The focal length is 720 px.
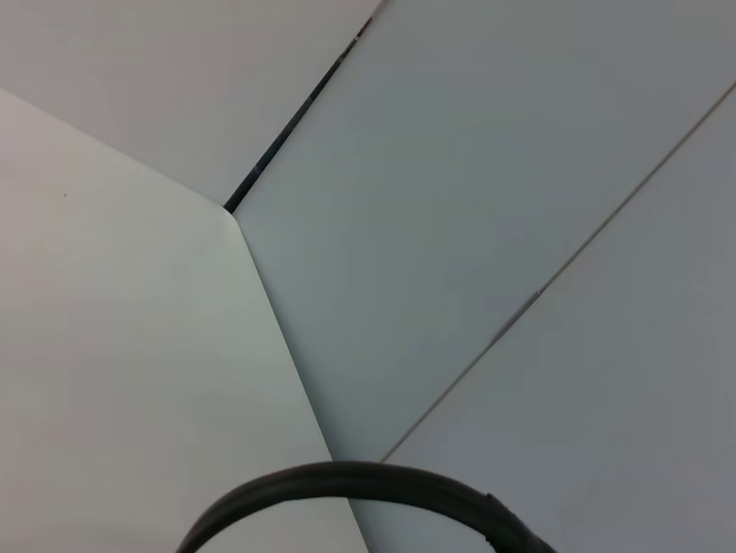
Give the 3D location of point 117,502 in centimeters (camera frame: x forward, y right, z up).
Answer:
(37.9, -13.0, -11.8)

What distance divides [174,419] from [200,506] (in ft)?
0.220

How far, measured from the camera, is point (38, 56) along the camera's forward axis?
66.7 centimetres

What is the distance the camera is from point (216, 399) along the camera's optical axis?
20.13 inches

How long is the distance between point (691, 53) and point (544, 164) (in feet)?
0.377

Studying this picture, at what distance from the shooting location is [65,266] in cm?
51.7

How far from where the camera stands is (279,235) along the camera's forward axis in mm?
732

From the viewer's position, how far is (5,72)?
0.668m

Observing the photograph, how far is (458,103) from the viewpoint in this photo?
60.3 centimetres

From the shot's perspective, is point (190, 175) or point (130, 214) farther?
point (190, 175)

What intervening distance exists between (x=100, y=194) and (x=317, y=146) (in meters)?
0.216

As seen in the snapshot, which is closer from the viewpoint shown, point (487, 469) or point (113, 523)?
point (113, 523)

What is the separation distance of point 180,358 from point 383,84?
1.084 feet

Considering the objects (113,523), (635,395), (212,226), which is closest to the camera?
(113,523)

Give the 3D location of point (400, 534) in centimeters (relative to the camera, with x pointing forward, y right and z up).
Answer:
(49.6, 2.2, -17.7)

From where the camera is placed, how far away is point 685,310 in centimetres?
40.7

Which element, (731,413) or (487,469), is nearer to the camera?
(731,413)

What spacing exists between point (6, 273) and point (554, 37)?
42.3 cm

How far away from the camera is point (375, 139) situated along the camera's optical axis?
2.194ft

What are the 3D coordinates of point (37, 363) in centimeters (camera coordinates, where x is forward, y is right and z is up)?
(42.0, -19.0, -5.0)

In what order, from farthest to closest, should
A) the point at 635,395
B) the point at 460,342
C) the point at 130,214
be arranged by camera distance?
1. the point at 130,214
2. the point at 460,342
3. the point at 635,395

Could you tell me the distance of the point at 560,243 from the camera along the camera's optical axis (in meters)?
0.483

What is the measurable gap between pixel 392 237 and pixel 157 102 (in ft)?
0.970
